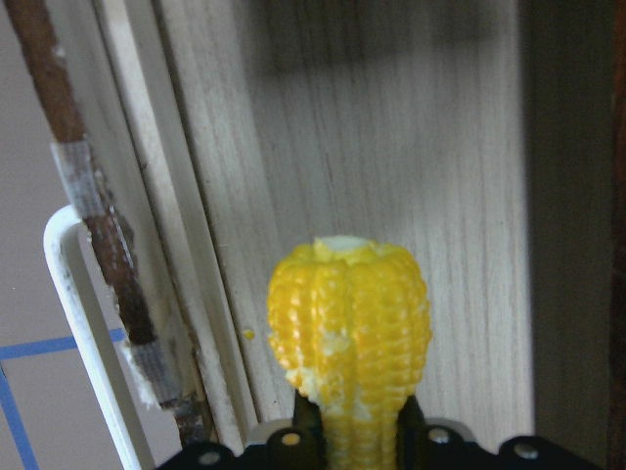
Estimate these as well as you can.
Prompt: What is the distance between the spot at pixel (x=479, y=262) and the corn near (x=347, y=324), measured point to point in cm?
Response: 11 centimetres.

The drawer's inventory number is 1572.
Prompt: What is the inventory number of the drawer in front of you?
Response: The drawer's inventory number is 1572.

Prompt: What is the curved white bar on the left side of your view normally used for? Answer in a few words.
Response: Pulling the drawer open

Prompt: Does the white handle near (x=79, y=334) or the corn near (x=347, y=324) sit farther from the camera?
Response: The white handle.

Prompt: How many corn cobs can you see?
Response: There is one corn cob.

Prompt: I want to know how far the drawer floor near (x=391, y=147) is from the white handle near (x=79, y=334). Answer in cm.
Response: 15 centimetres.

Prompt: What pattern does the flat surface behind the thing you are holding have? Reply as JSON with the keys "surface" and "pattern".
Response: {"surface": "flat panel", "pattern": "wood grain"}

